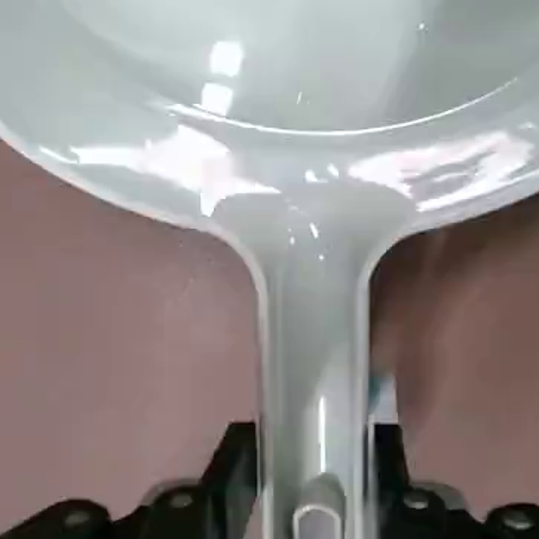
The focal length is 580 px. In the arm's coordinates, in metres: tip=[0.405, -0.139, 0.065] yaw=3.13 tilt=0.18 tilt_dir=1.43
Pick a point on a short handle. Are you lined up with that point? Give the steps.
Short handle: pixel (315, 392)
Spot straight below the gripper: (316, 453)
Error right in the picture ≈ 0.001 m
Error up in the picture ≈ 0.023 m
Picture right, in the arm's axes = (cos(yaw), sin(yaw)) = (cos(3.13), sin(3.13)) = (-1.000, 0.012)
Picture up, in the arm's axes = (-sin(yaw), cos(yaw)) = (-0.012, -1.000)
Move = error right * picture right + error up * picture up = 0.001 * (-1.000, 0.012) + 0.023 * (-0.012, -1.000) = (-0.001, -0.023) m
New position = tip + move = (0.405, -0.139) + (-0.001, -0.023) = (0.404, -0.162) m
Distance to move = sqrt((-0.001)^2 + (-0.023)^2) = 0.023 m
Lined up (within 0.02 m)? 0.023 >= 0.02, so no
